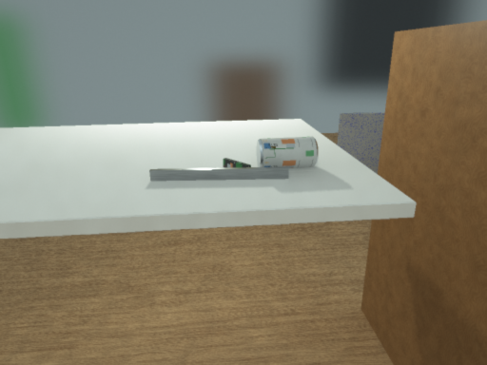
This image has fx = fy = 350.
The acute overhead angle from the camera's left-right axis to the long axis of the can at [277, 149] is 6°.
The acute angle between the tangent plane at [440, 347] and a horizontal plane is 90°.
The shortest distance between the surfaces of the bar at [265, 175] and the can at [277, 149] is 2.7cm.
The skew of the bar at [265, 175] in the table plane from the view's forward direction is 90°.
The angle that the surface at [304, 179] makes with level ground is 0°.
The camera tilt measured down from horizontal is 20°.
